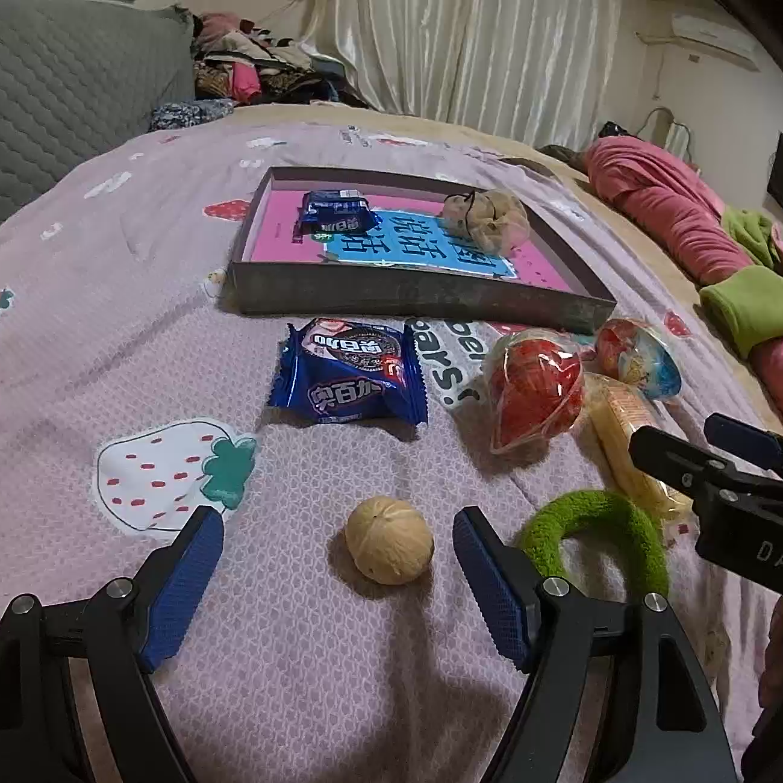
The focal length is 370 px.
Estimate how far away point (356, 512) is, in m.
0.13
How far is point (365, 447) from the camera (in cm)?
16.6
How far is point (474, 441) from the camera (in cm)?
17.3
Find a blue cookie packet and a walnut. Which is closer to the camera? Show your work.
Blue cookie packet: pixel (348, 380), depth ≈ 16.4 cm
Walnut: pixel (390, 547), depth ≈ 11.6 cm
Depths: 11.6 < 16.4
Closer to the camera: walnut
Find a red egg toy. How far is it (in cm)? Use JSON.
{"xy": [538, 392], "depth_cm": 14.4}
